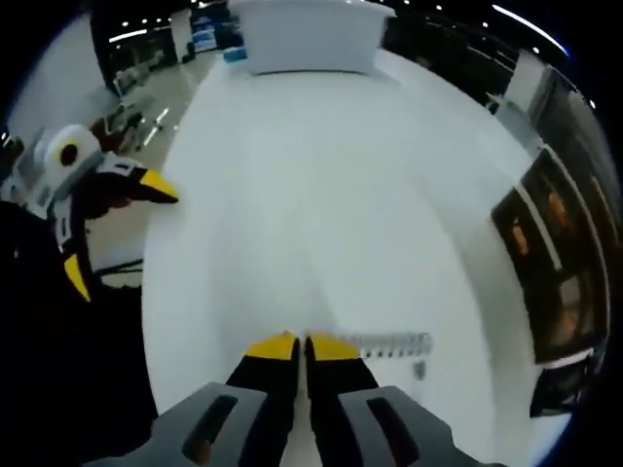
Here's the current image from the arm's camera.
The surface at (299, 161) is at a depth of 22 centimetres.
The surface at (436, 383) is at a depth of 11 centimetres.
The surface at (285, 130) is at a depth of 25 centimetres.
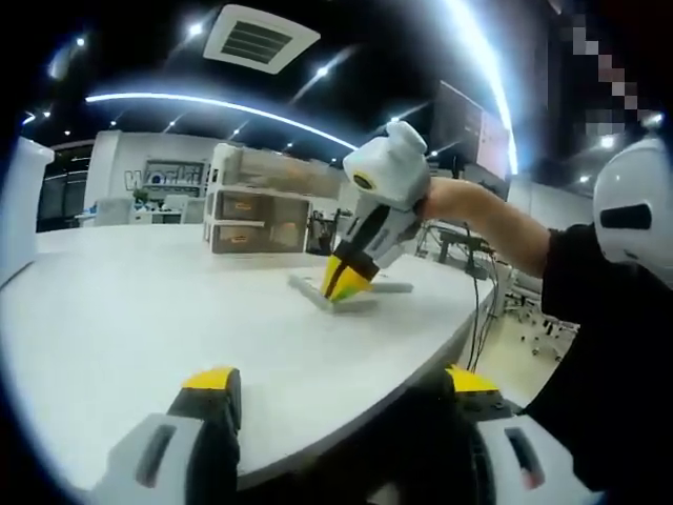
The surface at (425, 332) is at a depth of 24 centimetres.
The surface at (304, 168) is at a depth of 39 centimetres.
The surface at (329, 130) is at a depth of 371 centimetres.
